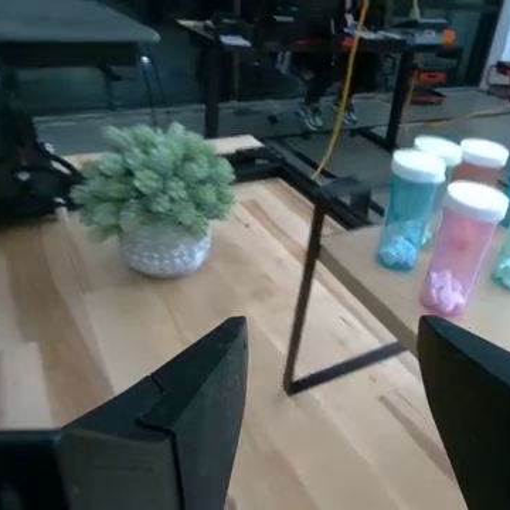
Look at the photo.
To shove the plant toward the middle of the image, which side of it do you press on, right or left? left
If the plant were moved slightly rightward in the frame, would it get farther from the pink medicine bottle at pixel (475, 207) in the image? no
Would a camera move just long enough to touch the pink medicine bottle at pixel (475, 207) be too short to touch the plant? yes
Moving at the same steady speed straight from the camera, which could the gripper reach last, the plant or the pink medicine bottle at pixel (475, 207)? the plant
